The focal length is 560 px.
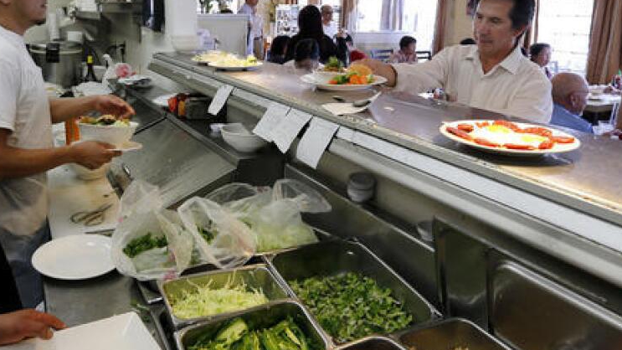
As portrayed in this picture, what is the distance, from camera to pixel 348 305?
5.83ft

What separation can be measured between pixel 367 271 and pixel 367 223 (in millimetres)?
186

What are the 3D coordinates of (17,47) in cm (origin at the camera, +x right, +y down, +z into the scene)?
(-122, -54, 222)

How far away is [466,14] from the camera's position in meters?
12.4

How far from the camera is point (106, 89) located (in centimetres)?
497

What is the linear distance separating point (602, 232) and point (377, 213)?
3.04 feet

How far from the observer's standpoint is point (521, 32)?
325 cm

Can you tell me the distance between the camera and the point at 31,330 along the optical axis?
1380mm

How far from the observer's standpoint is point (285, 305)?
5.45ft

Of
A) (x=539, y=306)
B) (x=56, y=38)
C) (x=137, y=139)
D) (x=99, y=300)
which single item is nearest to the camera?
(x=539, y=306)

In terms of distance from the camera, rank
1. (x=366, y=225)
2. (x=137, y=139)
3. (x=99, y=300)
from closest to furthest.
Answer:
1. (x=99, y=300)
2. (x=366, y=225)
3. (x=137, y=139)

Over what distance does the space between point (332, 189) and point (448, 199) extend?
682 millimetres

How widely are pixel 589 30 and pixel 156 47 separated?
835 cm

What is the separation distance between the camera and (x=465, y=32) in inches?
496

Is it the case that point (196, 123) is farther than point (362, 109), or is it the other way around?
point (196, 123)

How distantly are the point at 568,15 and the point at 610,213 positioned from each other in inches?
434

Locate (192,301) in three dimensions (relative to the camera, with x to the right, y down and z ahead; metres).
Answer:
(-0.37, 0.40, 1.71)

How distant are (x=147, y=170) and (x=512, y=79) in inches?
80.8

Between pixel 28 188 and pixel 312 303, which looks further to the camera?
pixel 28 188

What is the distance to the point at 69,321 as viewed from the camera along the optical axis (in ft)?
5.24

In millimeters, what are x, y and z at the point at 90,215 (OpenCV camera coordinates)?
(-1025, 188, 2489)

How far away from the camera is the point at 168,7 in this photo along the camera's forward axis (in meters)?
4.50

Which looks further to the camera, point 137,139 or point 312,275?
point 137,139
